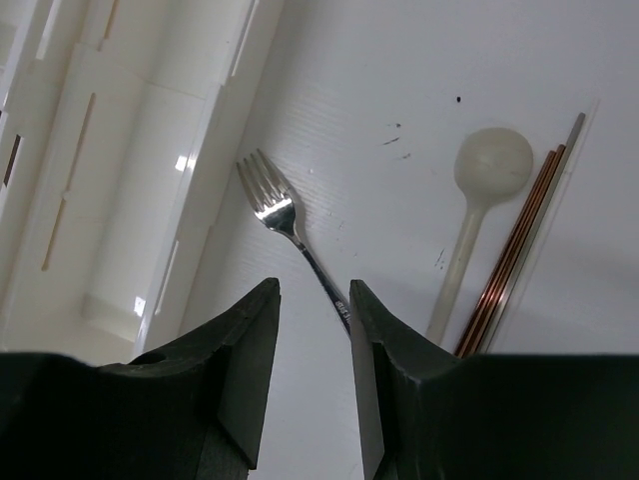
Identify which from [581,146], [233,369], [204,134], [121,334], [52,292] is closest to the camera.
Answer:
[233,369]

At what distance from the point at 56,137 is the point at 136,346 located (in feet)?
0.446

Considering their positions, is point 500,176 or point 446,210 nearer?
point 500,176

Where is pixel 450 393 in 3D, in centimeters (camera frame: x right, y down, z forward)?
(1.3, 1.6, 4.0)

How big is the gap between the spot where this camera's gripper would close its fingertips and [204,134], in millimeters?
125

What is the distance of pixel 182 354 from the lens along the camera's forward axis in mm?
77

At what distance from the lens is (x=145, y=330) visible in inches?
9.25

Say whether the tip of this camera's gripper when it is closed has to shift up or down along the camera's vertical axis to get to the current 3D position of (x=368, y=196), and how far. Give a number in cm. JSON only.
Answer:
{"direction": "up", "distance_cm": 4.7}

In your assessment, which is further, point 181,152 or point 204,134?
point 181,152

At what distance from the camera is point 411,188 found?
26.7cm

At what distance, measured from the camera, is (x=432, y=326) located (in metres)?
0.267

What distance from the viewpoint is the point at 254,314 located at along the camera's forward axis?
10.6 centimetres

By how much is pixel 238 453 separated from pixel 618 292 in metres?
0.263

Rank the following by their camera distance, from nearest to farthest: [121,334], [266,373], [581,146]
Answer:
1. [266,373]
2. [581,146]
3. [121,334]

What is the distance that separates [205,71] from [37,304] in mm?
198

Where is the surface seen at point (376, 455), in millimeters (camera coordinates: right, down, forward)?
(9, 41, 74)

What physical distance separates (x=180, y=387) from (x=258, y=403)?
0.211ft

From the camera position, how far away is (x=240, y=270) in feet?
0.935

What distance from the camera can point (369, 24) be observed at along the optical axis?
0.267 metres

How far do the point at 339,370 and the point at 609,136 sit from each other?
23.6 centimetres

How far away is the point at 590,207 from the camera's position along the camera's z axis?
25.1 centimetres

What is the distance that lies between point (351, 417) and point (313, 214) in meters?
0.146

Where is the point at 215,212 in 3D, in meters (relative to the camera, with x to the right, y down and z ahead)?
(-0.081, -0.018, 0.281)

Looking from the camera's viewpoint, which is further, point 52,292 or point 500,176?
point 52,292

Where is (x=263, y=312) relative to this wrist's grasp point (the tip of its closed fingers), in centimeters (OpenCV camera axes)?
(-1.4, 0.3, -3.1)

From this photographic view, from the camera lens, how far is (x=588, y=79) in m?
0.249

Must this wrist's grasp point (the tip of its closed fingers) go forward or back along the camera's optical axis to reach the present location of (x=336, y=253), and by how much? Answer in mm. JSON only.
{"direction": "forward", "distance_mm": 126}
